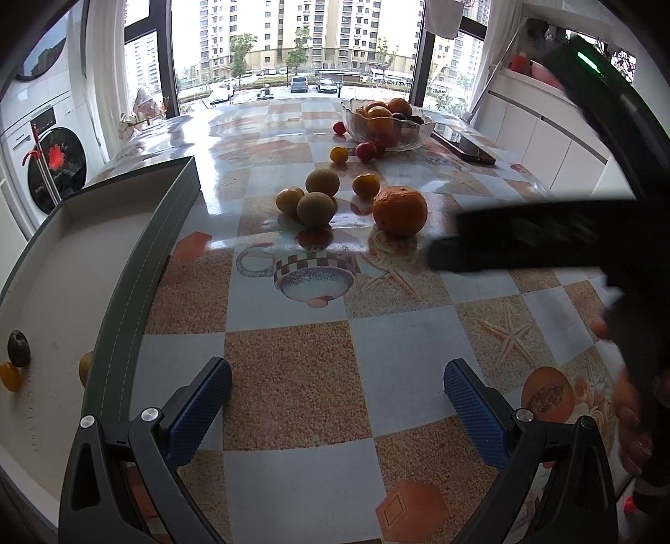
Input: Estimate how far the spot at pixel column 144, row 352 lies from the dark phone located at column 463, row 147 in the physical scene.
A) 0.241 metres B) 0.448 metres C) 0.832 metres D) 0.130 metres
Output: B) 0.448 metres
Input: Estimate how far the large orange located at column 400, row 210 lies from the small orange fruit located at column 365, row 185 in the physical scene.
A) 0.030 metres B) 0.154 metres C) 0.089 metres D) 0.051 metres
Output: D) 0.051 metres
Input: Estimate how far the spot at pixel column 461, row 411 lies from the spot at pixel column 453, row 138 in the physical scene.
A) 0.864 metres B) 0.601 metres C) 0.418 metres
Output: C) 0.418 metres
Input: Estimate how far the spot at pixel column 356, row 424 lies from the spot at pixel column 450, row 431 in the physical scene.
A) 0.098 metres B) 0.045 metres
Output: B) 0.045 metres
